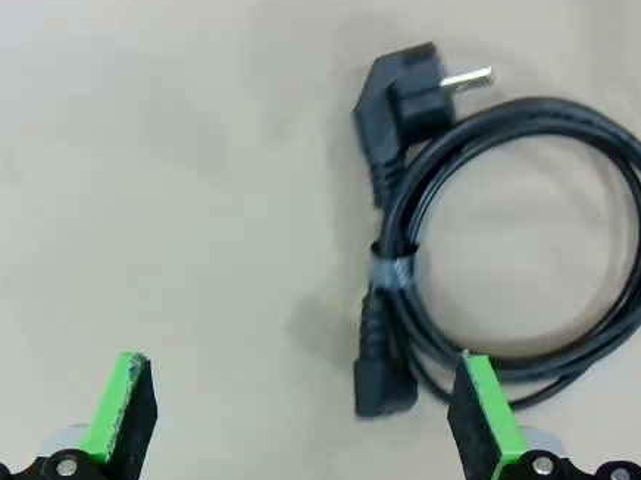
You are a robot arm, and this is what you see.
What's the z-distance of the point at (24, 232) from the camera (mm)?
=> 220
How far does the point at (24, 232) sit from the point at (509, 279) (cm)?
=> 22.7
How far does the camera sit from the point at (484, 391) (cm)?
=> 12.1
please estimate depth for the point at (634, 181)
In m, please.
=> 0.224
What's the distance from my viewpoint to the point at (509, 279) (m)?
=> 0.238
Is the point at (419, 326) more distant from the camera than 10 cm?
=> Yes.
